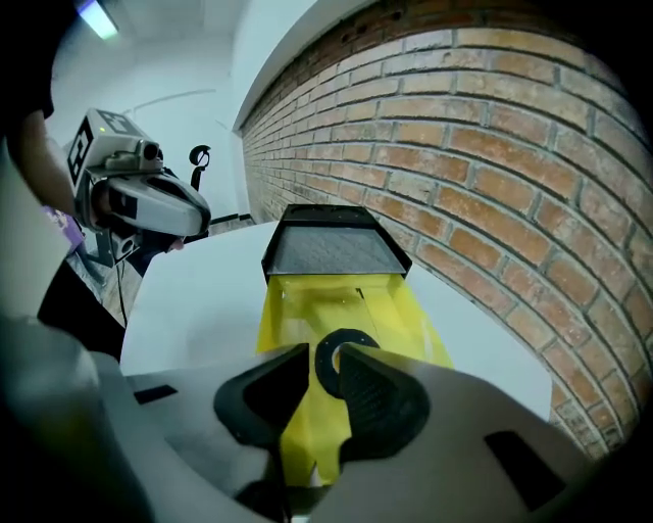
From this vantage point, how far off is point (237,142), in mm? That's 1687 millimeters.
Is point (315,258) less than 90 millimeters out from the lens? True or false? false
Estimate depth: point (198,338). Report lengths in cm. The camera is 16.5 centimeters from point (198,338).
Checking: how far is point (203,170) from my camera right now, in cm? I'd estimate 87.6 centimeters.
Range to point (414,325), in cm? 18.3 centimeters or so.
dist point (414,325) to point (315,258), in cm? approx 16.4 centimeters
